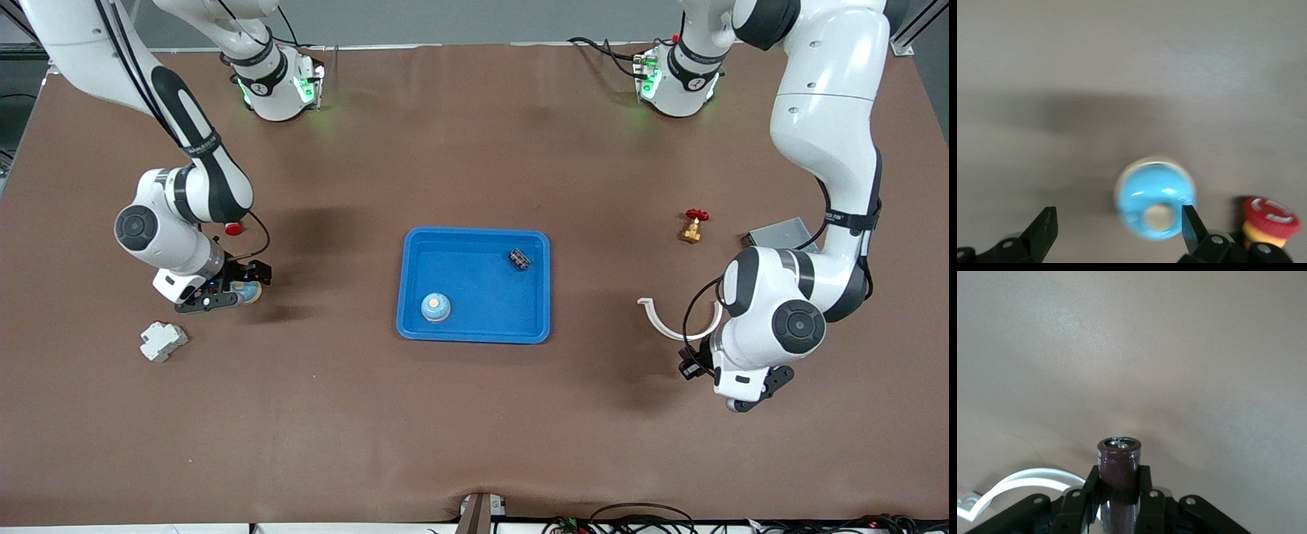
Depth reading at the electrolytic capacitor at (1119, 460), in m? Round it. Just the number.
0.13
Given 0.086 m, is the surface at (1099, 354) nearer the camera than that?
no
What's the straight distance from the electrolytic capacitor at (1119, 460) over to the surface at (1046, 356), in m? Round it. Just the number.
0.14
